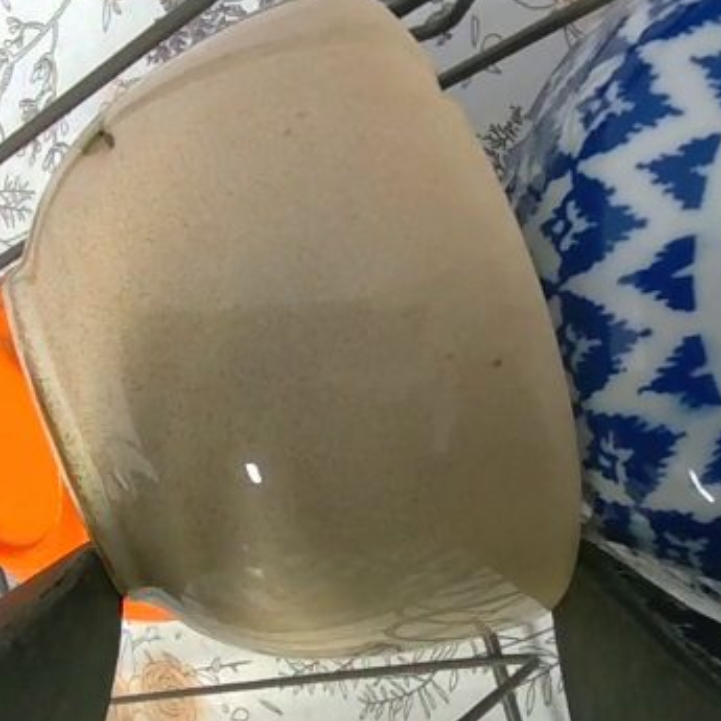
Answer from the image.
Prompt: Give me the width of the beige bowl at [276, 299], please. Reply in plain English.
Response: It measures about 0.068 metres.

